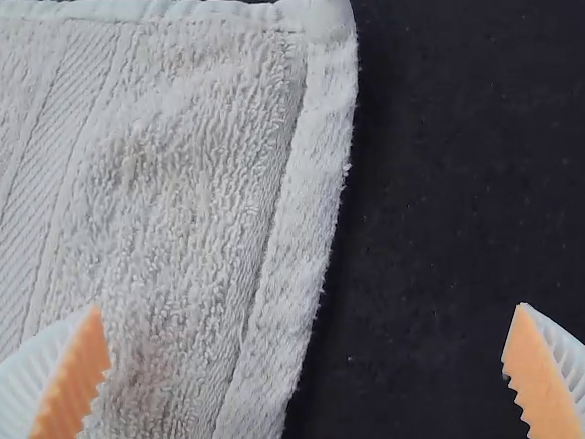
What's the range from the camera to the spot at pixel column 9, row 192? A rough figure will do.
Roughly 13cm.
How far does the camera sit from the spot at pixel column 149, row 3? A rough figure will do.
Roughly 15cm.
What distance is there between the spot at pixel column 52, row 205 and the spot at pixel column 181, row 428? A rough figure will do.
Roughly 7cm.
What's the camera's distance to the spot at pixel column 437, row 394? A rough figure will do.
Roughly 11cm.
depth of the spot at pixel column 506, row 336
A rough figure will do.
Roughly 12cm.
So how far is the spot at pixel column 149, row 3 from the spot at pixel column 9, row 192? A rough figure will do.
Roughly 7cm.
